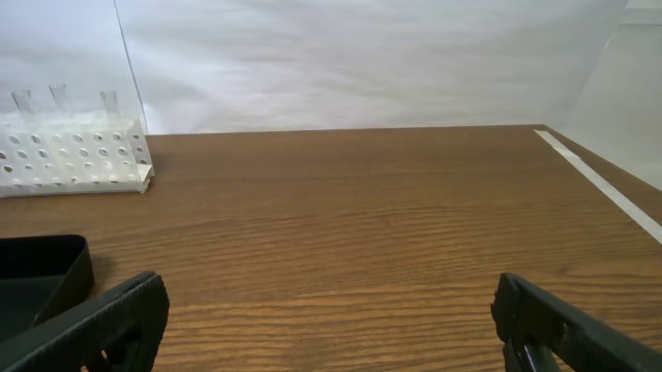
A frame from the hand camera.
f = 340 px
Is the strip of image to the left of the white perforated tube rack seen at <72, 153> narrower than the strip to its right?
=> yes
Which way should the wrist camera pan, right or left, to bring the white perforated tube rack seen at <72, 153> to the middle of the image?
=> left
